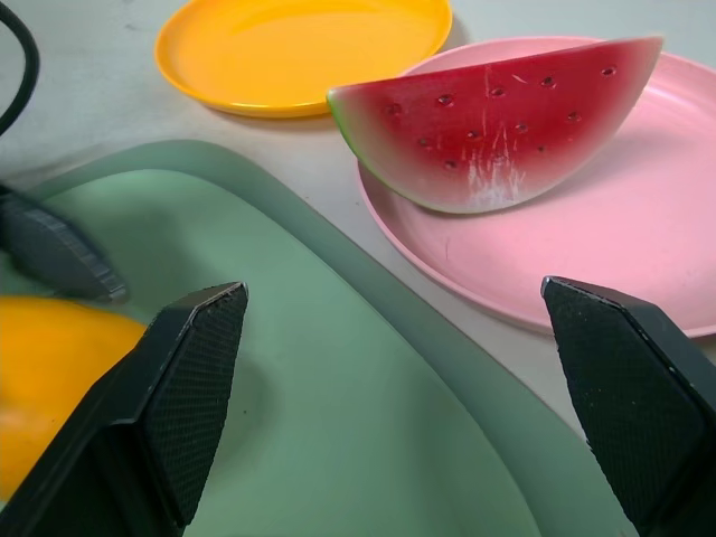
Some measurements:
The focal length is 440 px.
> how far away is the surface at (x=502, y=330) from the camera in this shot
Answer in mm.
169 millimetres or so.
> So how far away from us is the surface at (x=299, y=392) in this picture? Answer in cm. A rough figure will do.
It's 16 centimetres away.
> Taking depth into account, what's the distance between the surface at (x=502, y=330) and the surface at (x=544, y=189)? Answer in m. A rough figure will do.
~0.08 metres
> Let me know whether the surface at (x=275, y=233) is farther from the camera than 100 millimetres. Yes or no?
Yes.
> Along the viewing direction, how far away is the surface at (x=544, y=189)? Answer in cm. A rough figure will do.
It's roughly 21 centimetres from the lens.
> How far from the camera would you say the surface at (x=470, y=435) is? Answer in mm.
Close to 145 millimetres.
